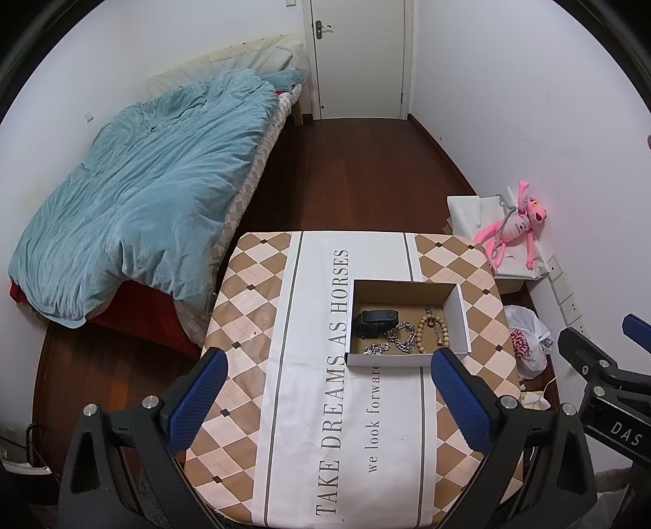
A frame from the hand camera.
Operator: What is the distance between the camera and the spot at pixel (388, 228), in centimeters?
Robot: about 118.6 centimeters
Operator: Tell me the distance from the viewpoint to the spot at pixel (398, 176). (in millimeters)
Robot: about 1449 millimeters
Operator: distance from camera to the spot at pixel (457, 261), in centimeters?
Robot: about 48.2 centimeters
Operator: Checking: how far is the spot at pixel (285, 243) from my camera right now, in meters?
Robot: about 0.536 meters
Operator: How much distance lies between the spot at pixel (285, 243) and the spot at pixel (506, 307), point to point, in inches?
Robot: about 33.5 inches
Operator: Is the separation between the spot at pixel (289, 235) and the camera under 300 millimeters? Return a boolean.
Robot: false
